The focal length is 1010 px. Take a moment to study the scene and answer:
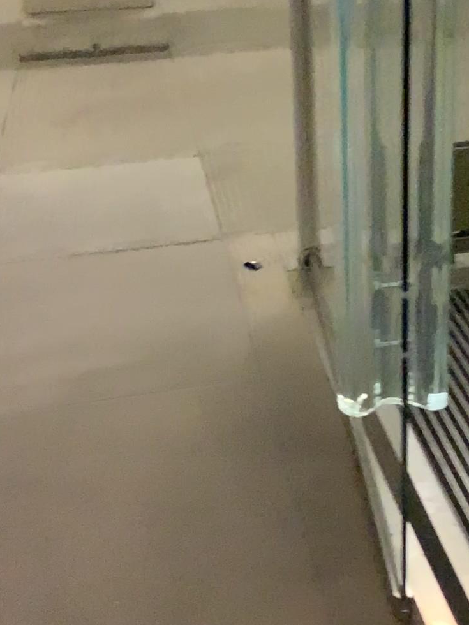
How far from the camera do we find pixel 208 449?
250 cm

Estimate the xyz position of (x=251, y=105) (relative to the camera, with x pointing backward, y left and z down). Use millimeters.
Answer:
(-4840, -79, -998)

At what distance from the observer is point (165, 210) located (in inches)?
150

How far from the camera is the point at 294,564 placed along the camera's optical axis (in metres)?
2.14

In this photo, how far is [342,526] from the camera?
2231mm

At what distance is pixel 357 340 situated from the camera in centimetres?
204

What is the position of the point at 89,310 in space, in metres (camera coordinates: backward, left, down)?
(-3.15, 0.44, -0.01)

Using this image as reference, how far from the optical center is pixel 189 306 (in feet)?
10.3

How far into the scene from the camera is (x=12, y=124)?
476cm

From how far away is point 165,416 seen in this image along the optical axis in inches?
104

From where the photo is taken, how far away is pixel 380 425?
248cm

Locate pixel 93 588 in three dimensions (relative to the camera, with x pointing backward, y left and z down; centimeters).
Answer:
(-213, 28, 54)
